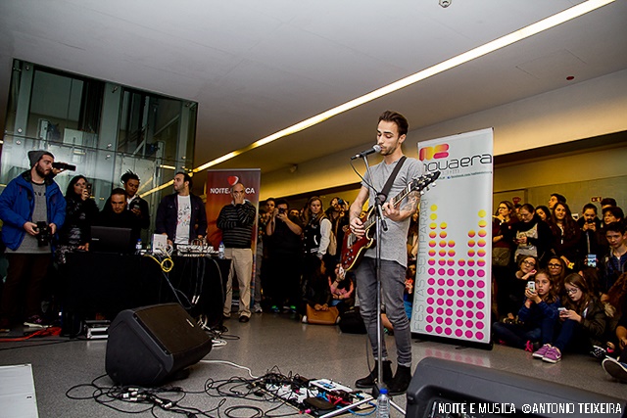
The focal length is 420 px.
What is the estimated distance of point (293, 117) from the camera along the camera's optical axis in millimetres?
6316

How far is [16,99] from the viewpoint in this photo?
470 centimetres

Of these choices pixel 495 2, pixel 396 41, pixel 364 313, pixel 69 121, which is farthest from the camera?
pixel 69 121

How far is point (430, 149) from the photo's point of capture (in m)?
4.44

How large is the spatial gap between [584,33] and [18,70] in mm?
5914

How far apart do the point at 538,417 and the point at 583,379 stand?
249 centimetres

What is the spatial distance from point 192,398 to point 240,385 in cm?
34

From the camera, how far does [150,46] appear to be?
14.2ft

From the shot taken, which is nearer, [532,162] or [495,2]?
[495,2]

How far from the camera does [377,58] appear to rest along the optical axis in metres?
4.38

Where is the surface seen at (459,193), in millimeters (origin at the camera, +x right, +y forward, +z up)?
(1452, 4168, 155)

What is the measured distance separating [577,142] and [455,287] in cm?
244

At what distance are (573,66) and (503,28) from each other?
1277 mm

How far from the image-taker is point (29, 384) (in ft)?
7.02

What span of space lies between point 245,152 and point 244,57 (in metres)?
3.97

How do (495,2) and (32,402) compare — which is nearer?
(32,402)

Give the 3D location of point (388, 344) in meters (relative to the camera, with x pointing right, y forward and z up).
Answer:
(0.70, 3.90, -1.26)

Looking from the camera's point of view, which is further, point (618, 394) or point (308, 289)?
point (308, 289)

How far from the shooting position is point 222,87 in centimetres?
530

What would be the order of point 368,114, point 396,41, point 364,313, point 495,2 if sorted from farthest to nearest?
point 368,114 → point 396,41 → point 495,2 → point 364,313

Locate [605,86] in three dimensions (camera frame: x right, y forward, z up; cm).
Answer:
(324, 465, 136)

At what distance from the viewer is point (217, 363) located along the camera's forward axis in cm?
288

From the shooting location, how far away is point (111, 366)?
2.28m
